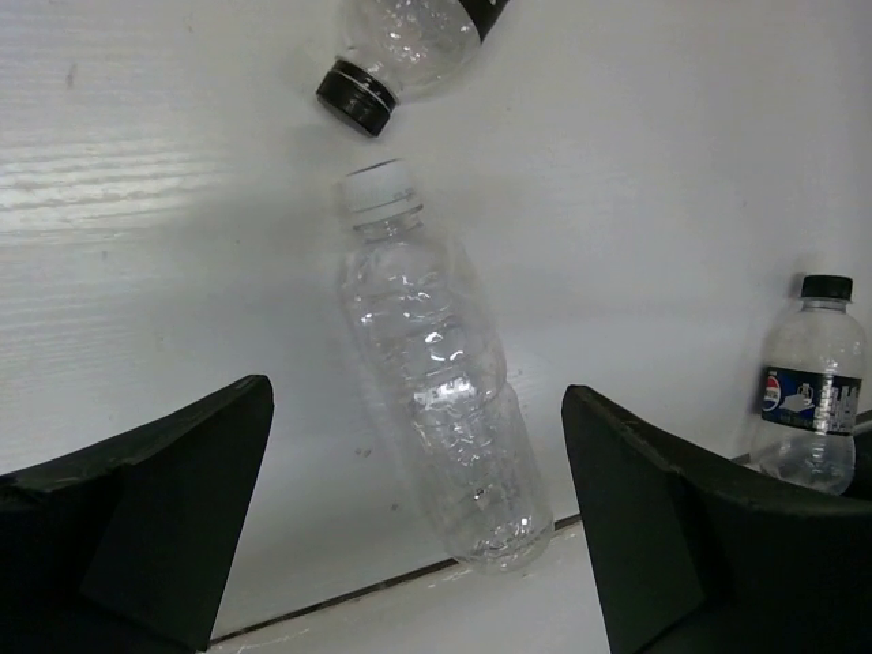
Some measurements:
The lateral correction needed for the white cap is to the left.
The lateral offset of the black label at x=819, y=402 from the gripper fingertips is 26.9 cm to the right.
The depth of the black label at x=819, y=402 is 36.5 cm.
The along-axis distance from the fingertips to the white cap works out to 10.6 cm.
